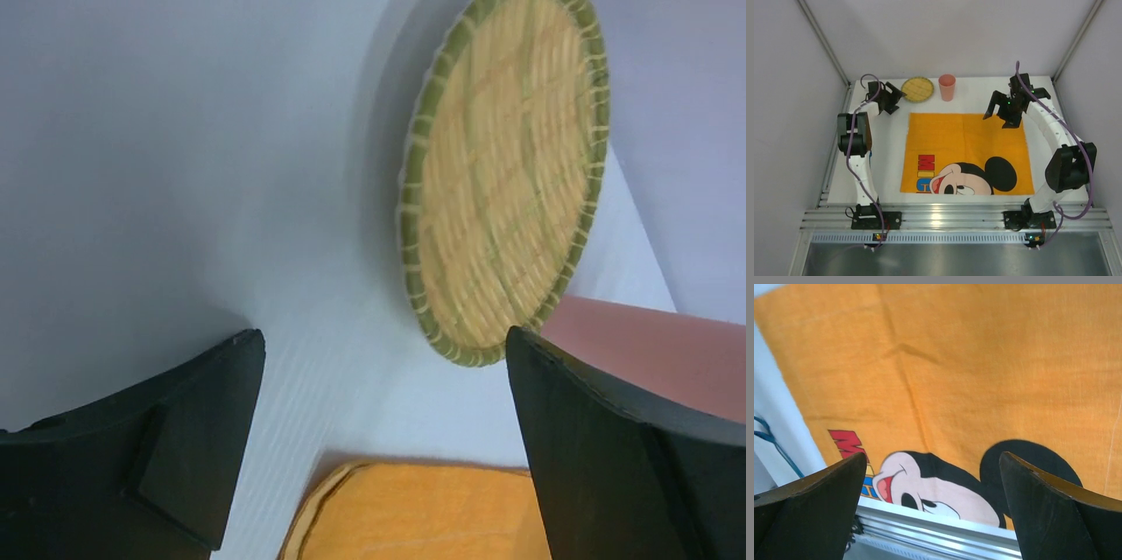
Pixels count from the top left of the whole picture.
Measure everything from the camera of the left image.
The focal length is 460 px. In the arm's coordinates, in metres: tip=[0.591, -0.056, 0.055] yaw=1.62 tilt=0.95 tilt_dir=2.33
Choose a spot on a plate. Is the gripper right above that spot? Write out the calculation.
Plate: pixel (507, 175)
Where the gripper would land: (322, 315)
Offset right in the picture ≈ 0.115 m
Offset up in the picture ≈ 0.043 m
Picture right, in the arm's axes = (cos(yaw), sin(yaw)) = (cos(1.62), sin(1.62)) = (-0.049, 0.999)
Picture up, in the arm's axes = (-sin(yaw), cos(yaw)) = (-0.999, -0.049)
Move = offset right · picture right + offset up · picture up = 0.115 · (-0.049, 0.999) + 0.043 · (-0.999, -0.049) = (-0.049, 0.113) m
New position = tip + move = (0.591, -0.056) + (-0.049, 0.113) = (0.542, 0.057) m
Length of the move = √((-0.049)² + 0.113²) = 0.123 m
Lined up (within 0.02 m)? 0.123 ≥ 0.02, so no
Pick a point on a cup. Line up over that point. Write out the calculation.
Cup: pixel (664, 350)
Where the gripper would land: (322, 315)
Offset right in the picture ≈ 0.201 m
Offset up in the picture ≈ -0.062 m
Picture right, in the arm's axes = (cos(yaw), sin(yaw)) = (cos(1.62), sin(1.62)) = (-0.049, 0.999)
Picture up, in the arm's axes = (-sin(yaw), cos(yaw)) = (-0.999, -0.049)
Move = offset right · picture right + offset up · picture up = 0.201 · (-0.049, 0.999) + (-0.062) · (-0.999, -0.049) = (0.052, 0.204) m
New position = tip + move = (0.591, -0.056) + (0.052, 0.204) = (0.643, 0.148) m
Length of the move = √(0.052² + 0.204²) = 0.211 m
Already lined up (within 0.02 m)? 0.211 ≥ 0.02, so no
